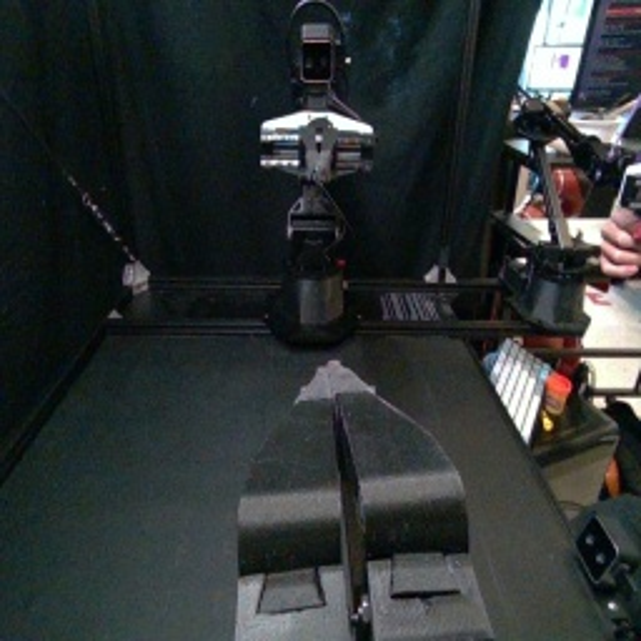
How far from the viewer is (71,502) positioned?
0.524m

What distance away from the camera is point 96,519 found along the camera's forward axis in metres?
0.506

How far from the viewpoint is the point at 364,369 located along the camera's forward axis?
0.755 metres

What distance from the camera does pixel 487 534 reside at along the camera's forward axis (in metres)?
0.500

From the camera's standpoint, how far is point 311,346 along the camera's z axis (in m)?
0.806

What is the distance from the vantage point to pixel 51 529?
0.494 m
